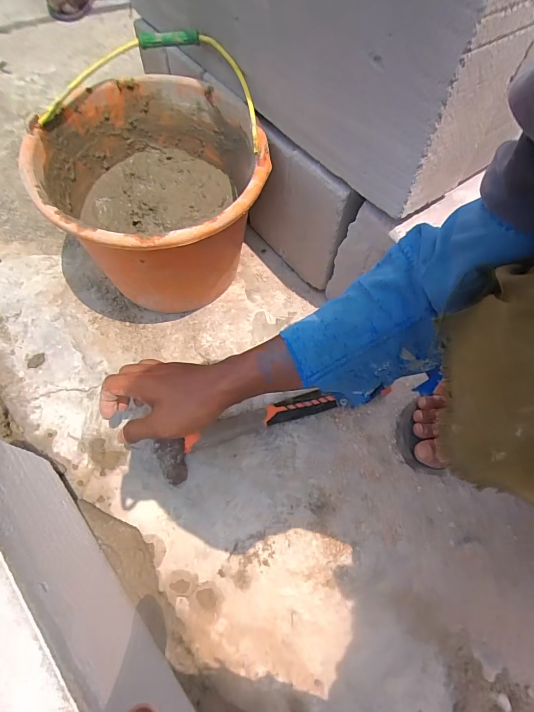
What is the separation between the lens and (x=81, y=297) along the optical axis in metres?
0.616

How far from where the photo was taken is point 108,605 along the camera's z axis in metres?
0.370

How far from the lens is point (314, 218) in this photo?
51.8 centimetres

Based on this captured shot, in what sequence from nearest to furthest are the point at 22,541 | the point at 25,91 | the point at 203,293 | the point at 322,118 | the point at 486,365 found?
the point at 486,365, the point at 22,541, the point at 322,118, the point at 203,293, the point at 25,91

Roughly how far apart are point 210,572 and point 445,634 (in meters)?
0.263

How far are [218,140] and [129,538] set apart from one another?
0.537 metres

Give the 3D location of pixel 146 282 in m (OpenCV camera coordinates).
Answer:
(-0.156, -0.095, 0.509)

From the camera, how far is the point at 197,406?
0.380 metres

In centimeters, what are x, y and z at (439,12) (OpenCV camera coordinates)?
(12.1, -24.1, 27.2)

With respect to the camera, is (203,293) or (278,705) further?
(203,293)

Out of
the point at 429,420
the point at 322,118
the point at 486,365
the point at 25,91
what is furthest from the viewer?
the point at 25,91

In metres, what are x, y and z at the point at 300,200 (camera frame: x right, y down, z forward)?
(0.045, -0.210, 0.526)

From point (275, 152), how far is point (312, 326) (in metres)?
0.274

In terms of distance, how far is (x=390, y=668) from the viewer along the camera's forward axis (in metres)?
0.414

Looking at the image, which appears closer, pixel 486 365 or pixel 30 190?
pixel 486 365

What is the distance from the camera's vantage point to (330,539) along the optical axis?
0.469 metres

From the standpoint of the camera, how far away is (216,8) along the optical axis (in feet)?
1.526

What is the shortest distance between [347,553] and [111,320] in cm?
46.0

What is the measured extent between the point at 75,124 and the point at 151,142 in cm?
10.9

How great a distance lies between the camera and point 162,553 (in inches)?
18.03

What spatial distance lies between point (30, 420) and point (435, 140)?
569 mm

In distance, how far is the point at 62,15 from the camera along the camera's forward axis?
3.491 feet

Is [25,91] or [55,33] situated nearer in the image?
[25,91]
